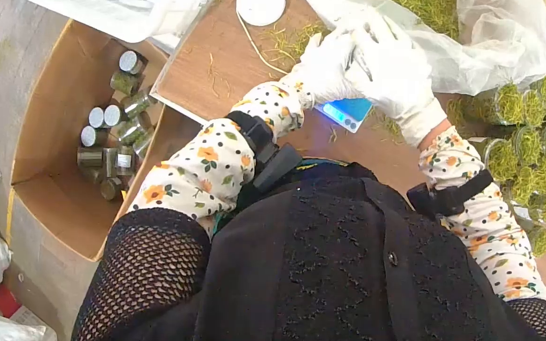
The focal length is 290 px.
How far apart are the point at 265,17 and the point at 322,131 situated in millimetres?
235

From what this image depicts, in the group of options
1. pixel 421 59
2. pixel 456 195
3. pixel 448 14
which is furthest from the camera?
pixel 448 14

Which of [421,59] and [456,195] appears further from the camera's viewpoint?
[421,59]

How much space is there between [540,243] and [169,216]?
744 millimetres

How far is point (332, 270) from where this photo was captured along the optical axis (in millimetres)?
170

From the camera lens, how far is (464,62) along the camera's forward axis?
0.396 m

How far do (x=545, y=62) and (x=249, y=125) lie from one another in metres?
0.600

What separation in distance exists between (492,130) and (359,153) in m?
0.341

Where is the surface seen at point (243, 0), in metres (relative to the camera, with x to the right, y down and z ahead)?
(-0.069, -0.296, 0.450)

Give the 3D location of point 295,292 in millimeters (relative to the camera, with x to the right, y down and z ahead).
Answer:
(10, 69, 153)

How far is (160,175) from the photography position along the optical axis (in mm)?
265

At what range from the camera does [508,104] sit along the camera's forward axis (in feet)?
1.296

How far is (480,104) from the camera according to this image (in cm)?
45.9

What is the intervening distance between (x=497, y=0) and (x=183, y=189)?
2.262 feet

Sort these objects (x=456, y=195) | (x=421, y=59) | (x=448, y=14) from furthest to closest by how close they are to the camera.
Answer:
1. (x=448, y=14)
2. (x=421, y=59)
3. (x=456, y=195)

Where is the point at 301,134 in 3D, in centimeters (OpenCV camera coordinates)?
(5.1, -6.6, 52.2)

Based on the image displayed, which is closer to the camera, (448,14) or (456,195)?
(456,195)

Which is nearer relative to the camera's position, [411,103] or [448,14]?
[411,103]

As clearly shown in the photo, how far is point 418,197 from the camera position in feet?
1.182

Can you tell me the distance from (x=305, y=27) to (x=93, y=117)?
1.049m

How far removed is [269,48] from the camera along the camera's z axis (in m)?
0.488

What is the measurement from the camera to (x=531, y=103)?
1.344 feet

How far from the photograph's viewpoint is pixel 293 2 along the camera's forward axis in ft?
1.577
